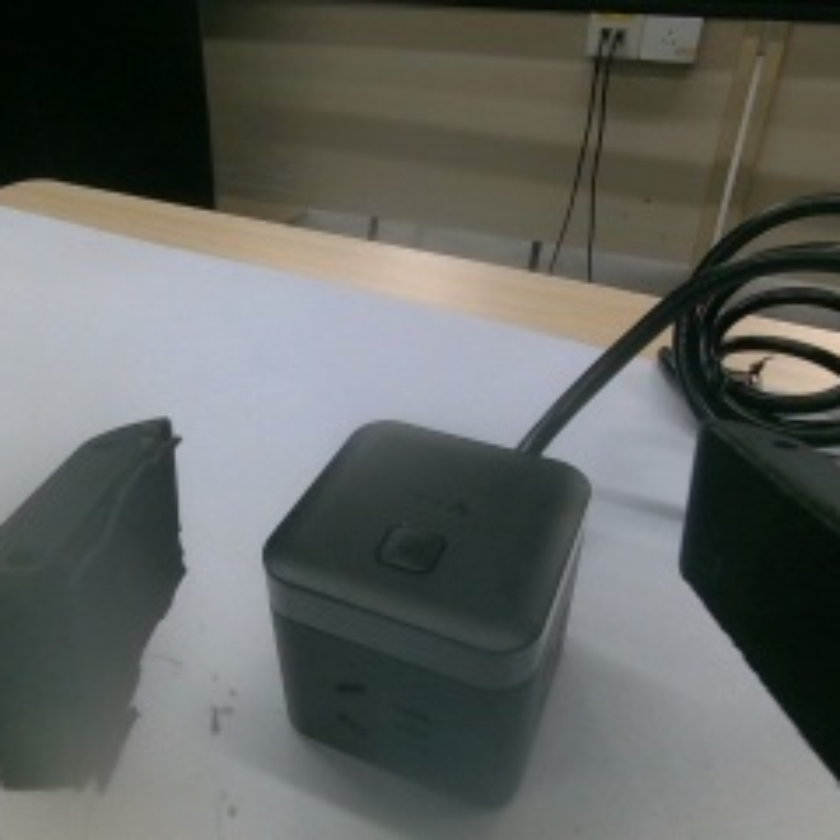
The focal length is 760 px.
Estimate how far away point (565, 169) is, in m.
1.386
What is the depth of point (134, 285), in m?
0.400
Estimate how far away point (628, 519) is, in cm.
24.5
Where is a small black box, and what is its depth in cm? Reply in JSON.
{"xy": [421, 551], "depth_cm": 15.6}
